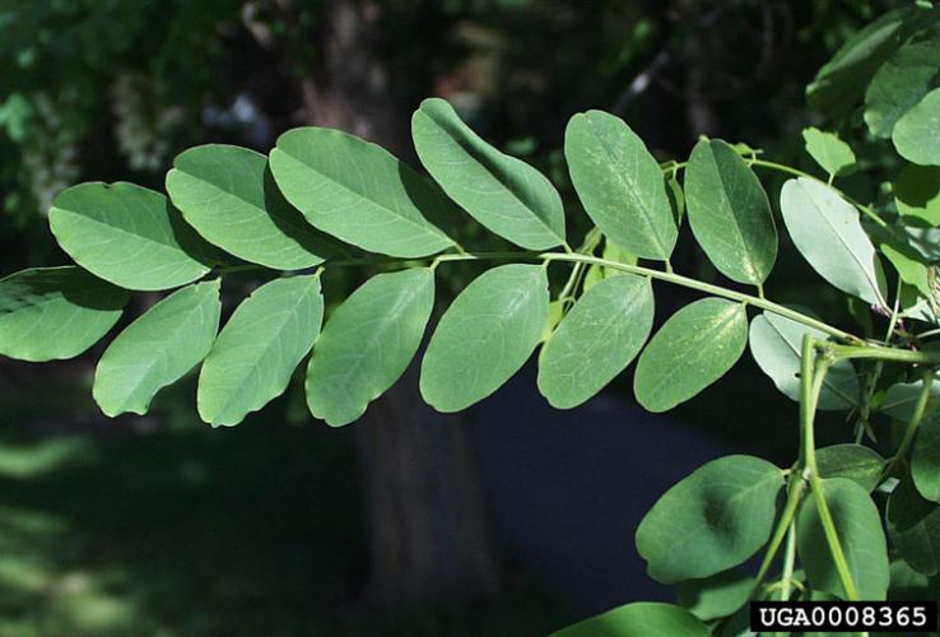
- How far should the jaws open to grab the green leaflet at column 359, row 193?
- around 22 mm
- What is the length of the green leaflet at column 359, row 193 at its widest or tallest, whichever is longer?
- around 44 mm
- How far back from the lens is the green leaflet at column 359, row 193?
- around 363 mm
